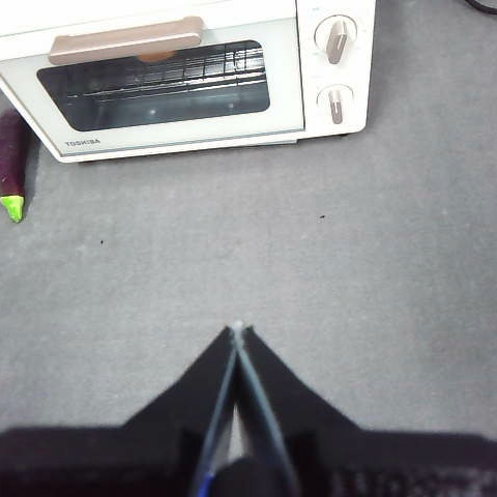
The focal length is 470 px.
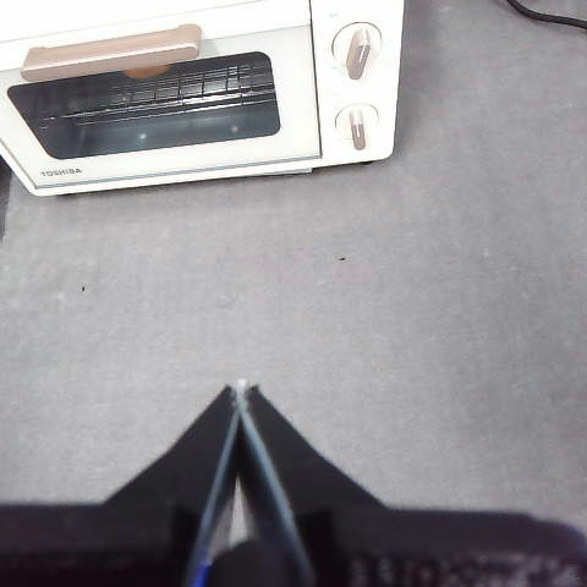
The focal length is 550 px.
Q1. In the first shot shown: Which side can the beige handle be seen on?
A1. left

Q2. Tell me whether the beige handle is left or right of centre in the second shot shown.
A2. left

